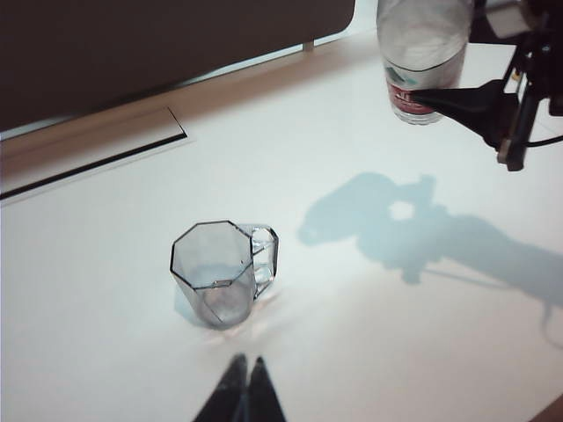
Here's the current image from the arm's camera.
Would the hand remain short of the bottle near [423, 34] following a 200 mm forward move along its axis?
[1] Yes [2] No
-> 1
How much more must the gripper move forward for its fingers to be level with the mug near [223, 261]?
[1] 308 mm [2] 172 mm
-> 1
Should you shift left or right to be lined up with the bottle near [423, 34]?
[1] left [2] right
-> 2
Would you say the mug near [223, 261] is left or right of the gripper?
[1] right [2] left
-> 2
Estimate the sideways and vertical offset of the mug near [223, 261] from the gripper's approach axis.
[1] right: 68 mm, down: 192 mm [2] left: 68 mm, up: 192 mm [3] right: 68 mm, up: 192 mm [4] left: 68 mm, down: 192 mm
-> 4
